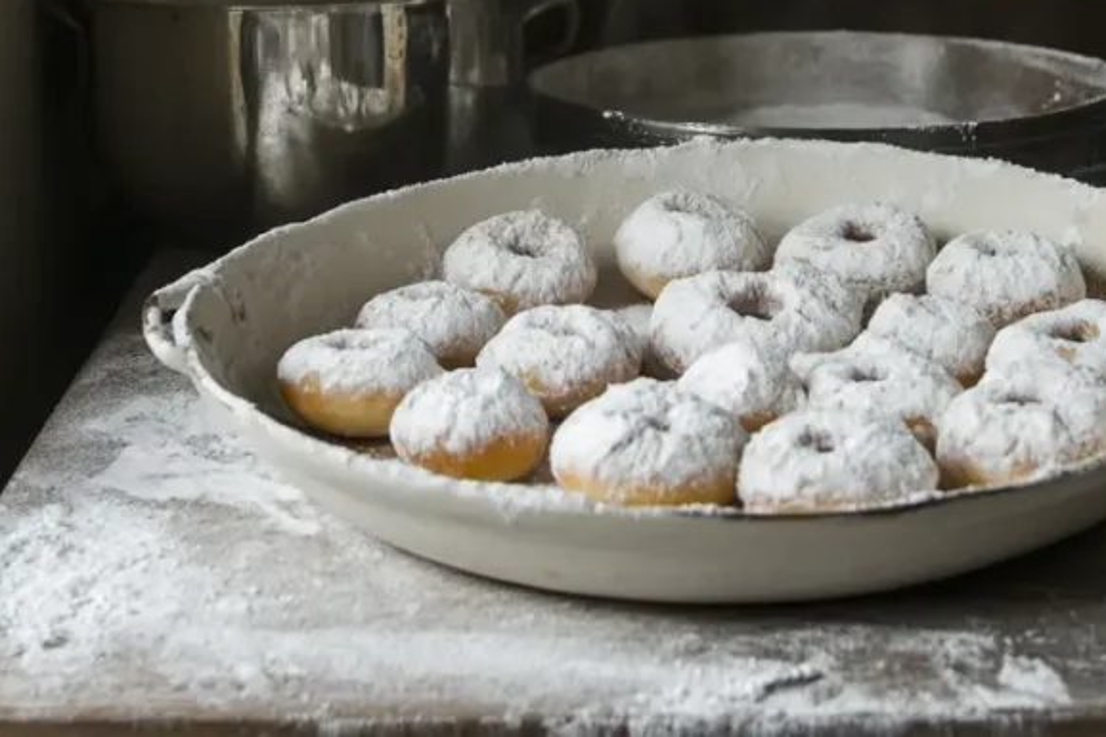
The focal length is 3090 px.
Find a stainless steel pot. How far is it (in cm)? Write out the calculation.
Position in the image: (303, 100)
Endpoints: (96, 129), (575, 41)
Size in the image = sqrt((575 - 96)**2 + (129 - 41)**2) = 487 px
Physical size ~ 23.4 cm
Distance from the camera = focal length * physical size / size in the image = 3090 * 23.4 / 487 = 148.5 cm
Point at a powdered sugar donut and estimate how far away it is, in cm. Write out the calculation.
Position in the image: (752, 314)
Endpoints: (653, 324), (860, 305)
Size in the image = sqrt((860 - 653)**2 + (324 - 305)**2) = 208 px
Physical size ~ 8.5 cm
Distance from the camera = focal length * physical size / size in the image = 3090 * 8.5 / 208 = 126.3 cm
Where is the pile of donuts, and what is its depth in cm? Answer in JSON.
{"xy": [741, 362], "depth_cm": 118.4}
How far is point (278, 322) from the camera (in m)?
1.278
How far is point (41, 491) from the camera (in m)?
1.196
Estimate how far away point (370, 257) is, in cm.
134.3
